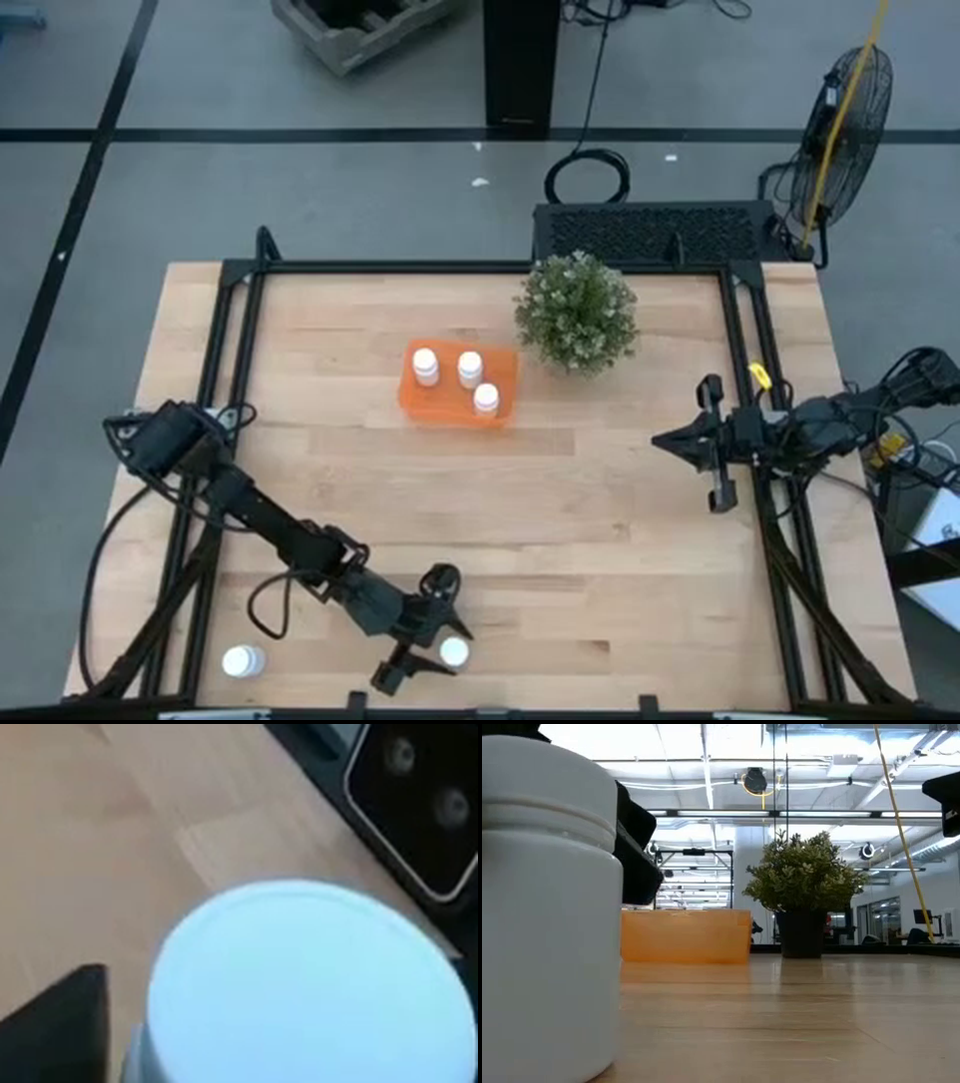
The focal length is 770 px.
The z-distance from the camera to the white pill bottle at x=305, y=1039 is 8.1 centimeters.
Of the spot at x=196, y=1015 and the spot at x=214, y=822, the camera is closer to the spot at x=196, y=1015.
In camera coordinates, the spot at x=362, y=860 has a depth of 19.5 centimeters.
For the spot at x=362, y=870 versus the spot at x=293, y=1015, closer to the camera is the spot at x=293, y=1015.
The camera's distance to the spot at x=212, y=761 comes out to 21.2 centimeters.
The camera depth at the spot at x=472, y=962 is 17.8 centimeters.
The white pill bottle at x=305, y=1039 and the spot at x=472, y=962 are 10.7 centimeters apart.
